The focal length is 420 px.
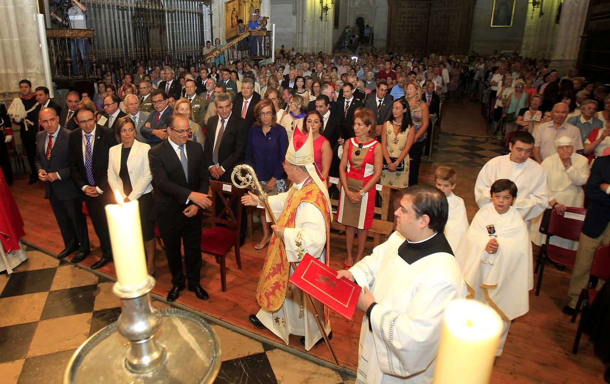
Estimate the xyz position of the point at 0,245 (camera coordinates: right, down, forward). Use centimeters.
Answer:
(-324, 57, 443)

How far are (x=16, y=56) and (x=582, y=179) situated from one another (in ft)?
28.9

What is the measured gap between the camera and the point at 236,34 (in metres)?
15.5

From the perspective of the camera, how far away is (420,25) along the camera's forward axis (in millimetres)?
26234

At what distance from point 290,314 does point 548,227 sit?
9.14 ft

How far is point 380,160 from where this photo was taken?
14.5 ft

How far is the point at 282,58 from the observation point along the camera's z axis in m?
15.4

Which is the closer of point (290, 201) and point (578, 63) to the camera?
point (290, 201)

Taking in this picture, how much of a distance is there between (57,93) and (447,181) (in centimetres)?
885

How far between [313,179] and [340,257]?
219cm

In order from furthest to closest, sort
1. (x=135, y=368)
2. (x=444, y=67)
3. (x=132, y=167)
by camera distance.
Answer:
(x=444, y=67) → (x=132, y=167) → (x=135, y=368)

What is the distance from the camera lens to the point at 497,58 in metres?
18.6

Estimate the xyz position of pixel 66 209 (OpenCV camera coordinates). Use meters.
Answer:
(-2.68, 0.19, 4.69)

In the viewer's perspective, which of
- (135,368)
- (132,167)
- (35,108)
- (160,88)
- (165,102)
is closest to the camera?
(135,368)

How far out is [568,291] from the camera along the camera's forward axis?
4090 millimetres

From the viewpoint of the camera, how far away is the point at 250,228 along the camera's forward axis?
5.50m

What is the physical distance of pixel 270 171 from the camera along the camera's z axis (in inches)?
195

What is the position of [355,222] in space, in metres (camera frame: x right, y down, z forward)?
(0.56, 0.33, 4.65)

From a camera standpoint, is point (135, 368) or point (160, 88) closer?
point (135, 368)

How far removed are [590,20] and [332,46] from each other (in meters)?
14.9

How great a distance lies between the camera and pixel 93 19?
13172 millimetres

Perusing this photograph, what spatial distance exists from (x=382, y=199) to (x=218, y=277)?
2.13 meters

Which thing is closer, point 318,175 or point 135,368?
point 135,368
